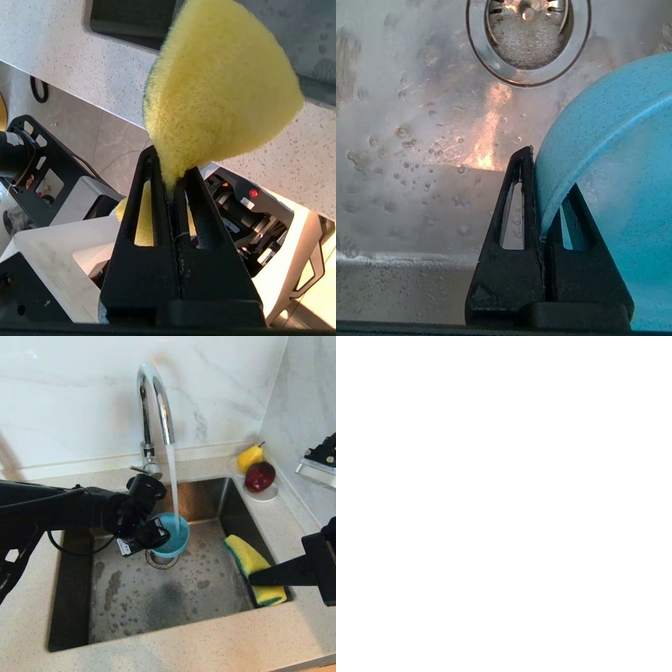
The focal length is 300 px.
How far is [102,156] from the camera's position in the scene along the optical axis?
1700mm

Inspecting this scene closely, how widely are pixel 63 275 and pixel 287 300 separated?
971mm

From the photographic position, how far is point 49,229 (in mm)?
319

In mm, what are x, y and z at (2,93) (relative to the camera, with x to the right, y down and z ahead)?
(-1258, -565, 2158)

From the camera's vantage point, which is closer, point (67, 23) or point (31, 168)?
point (67, 23)

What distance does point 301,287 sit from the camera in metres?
1.02

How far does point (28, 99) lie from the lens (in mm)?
1995

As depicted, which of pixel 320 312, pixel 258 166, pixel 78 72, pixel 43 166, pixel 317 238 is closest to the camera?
pixel 258 166

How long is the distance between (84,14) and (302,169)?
36.9 centimetres

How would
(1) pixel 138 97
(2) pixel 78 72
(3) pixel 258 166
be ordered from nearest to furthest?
(3) pixel 258 166
(1) pixel 138 97
(2) pixel 78 72

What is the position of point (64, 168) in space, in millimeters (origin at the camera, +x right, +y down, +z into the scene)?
(-195, 2, 549)

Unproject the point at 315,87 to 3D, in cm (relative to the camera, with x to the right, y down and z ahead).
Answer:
(21.9, -12.1, 47.6)

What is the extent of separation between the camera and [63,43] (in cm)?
47.5

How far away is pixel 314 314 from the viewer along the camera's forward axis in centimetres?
120.4

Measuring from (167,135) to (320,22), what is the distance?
1.652ft

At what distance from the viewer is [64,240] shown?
1.051ft

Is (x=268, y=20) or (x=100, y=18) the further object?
(x=268, y=20)

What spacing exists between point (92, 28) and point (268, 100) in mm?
422

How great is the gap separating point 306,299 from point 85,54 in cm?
121.3

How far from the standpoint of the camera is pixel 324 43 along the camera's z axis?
1.609 ft

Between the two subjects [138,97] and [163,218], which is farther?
[138,97]

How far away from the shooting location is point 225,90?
10.3 centimetres

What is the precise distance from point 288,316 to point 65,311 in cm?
126.1
